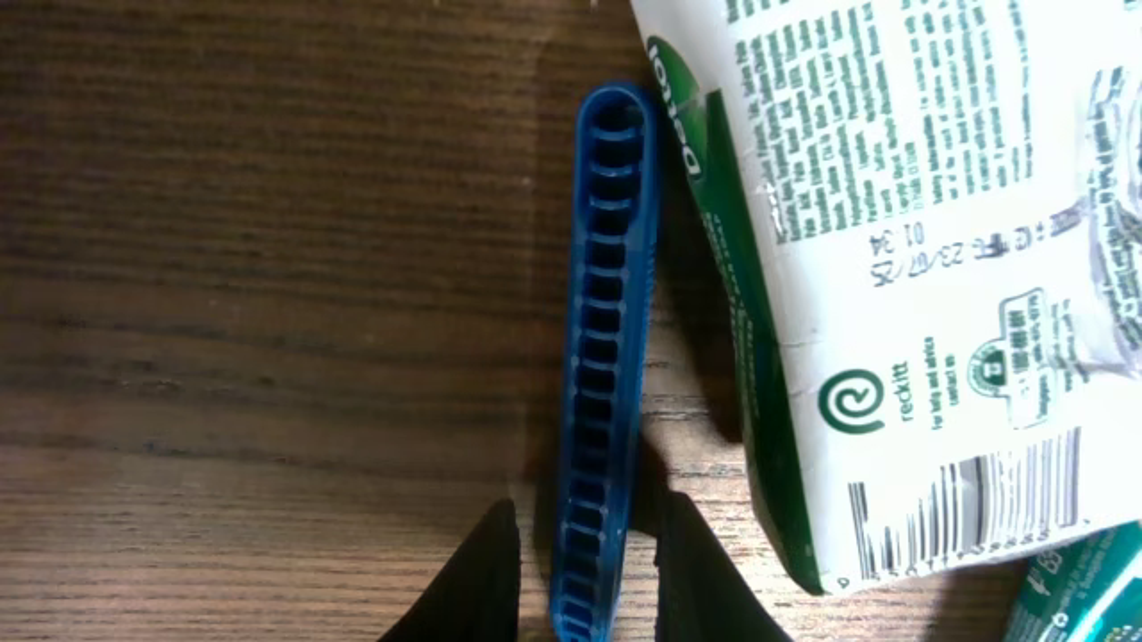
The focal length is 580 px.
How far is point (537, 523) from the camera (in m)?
0.099
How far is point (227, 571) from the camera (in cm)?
9.8
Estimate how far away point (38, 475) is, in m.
0.092
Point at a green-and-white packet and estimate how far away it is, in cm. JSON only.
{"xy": [910, 131], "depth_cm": 5.4}
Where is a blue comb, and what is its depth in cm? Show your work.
Pixel: (616, 139)
Opposite edges: (565, 361), (640, 365)
Size in pixels = √((640 - 565)² + (365 - 361)²) = 75 px
Actual size ≈ 1.1 cm
Depth = focal length × actual size / size in pixels = 580 × 1.1 / 75 = 8.5 cm
